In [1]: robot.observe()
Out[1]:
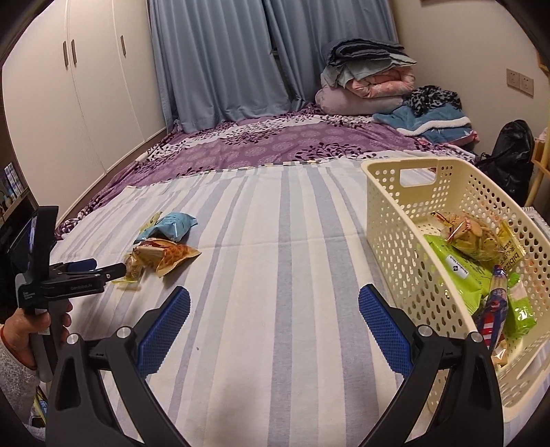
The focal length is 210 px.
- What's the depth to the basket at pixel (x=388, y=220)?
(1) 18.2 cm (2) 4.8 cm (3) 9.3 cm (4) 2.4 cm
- (1)
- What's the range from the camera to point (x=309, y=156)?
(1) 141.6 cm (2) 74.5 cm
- (2)
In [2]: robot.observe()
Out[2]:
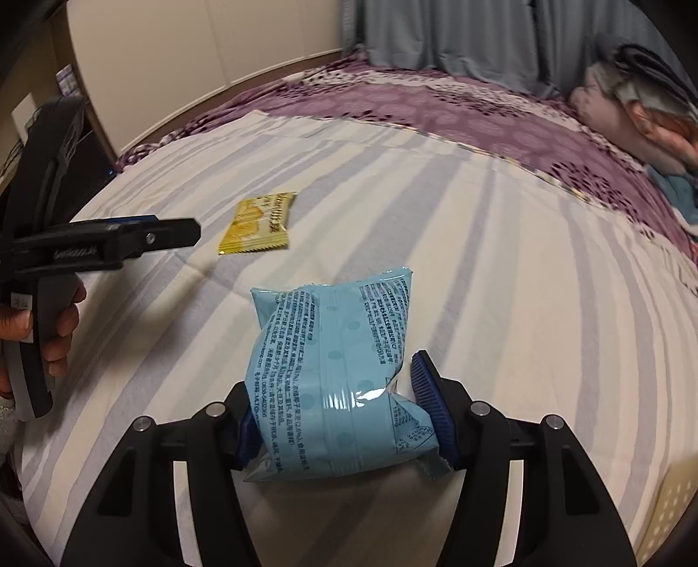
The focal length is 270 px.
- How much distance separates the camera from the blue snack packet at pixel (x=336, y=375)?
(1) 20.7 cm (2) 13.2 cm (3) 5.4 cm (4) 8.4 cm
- (4)
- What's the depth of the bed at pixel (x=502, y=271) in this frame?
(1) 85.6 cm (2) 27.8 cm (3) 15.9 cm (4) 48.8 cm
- (3)
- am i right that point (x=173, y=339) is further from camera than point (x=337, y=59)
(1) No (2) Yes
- (1)
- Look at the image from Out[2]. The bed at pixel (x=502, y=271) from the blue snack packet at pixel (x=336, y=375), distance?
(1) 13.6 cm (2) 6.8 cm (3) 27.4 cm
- (1)
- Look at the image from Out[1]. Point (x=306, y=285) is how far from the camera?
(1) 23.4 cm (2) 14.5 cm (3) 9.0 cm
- (1)
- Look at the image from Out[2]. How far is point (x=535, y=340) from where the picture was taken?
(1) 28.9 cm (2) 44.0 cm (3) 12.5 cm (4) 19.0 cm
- (3)
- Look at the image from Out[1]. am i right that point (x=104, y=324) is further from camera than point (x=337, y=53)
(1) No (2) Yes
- (1)
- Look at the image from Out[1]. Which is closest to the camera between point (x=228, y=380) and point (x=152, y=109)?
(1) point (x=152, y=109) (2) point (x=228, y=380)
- (2)
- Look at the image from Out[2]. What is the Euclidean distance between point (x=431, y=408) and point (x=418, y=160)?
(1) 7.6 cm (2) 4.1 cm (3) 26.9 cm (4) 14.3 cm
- (3)
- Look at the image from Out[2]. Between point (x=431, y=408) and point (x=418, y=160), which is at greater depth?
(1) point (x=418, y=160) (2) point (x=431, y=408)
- (1)
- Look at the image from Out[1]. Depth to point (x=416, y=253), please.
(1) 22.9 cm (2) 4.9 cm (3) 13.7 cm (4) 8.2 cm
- (3)
